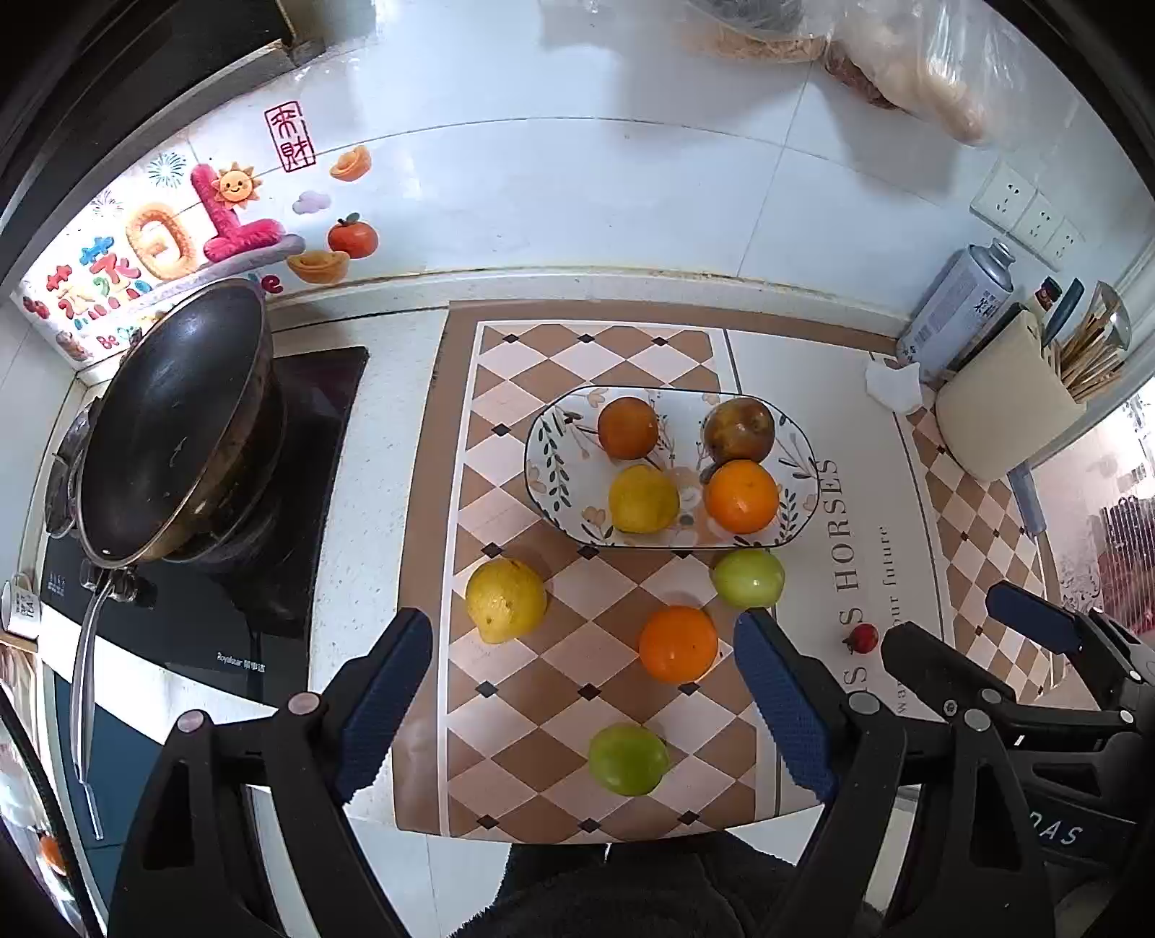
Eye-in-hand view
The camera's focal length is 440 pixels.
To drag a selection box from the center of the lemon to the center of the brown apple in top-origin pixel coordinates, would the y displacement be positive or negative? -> negative
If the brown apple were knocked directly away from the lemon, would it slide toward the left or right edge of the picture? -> right
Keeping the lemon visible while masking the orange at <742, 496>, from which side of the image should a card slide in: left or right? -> right
